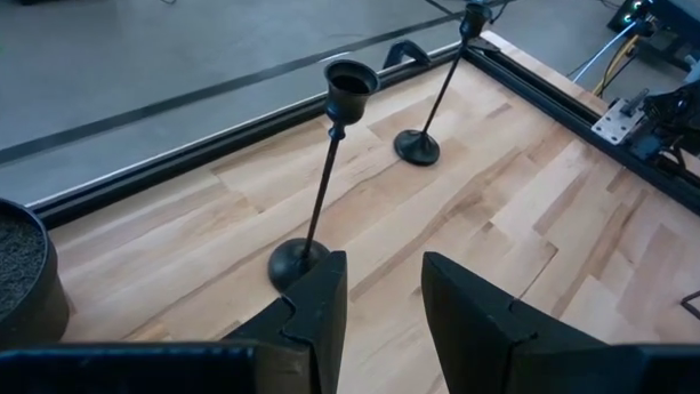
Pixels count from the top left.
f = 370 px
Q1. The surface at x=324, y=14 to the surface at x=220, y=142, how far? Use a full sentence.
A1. As the crow flies, the surface at x=324, y=14 to the surface at x=220, y=142 is 239.5 cm.

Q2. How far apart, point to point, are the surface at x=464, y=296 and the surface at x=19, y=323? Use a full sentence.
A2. The vector from the surface at x=464, y=296 to the surface at x=19, y=323 has a length of 28.6 cm.

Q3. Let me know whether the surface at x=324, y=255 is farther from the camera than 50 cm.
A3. no

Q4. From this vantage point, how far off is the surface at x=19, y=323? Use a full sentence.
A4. The camera is separated from the surface at x=19, y=323 by 23.1 cm.

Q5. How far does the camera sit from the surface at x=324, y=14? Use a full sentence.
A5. The surface at x=324, y=14 is at a depth of 254.4 cm.

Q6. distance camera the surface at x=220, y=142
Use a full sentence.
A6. In camera coordinates, the surface at x=220, y=142 has a depth of 45.8 cm.

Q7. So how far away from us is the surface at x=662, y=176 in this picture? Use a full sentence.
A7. Along the camera's viewing axis, the surface at x=662, y=176 is 60.1 cm out.

